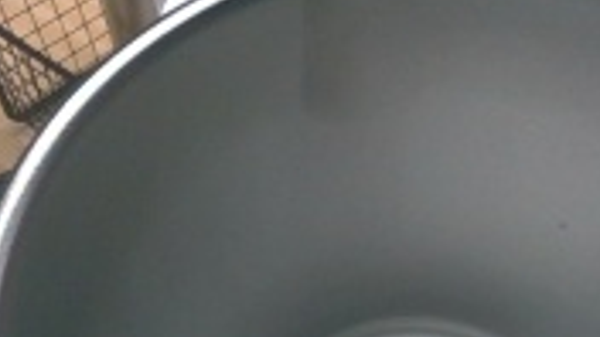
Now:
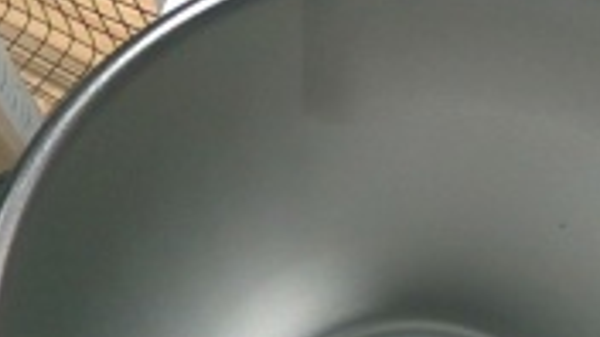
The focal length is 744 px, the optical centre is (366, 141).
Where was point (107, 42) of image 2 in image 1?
hidden
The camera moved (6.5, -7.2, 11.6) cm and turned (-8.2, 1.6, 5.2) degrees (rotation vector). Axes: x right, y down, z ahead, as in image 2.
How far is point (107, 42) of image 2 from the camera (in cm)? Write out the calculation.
Same point in image 1: hidden, so can't triangulate
Depth by eye ≈ 31.9 cm
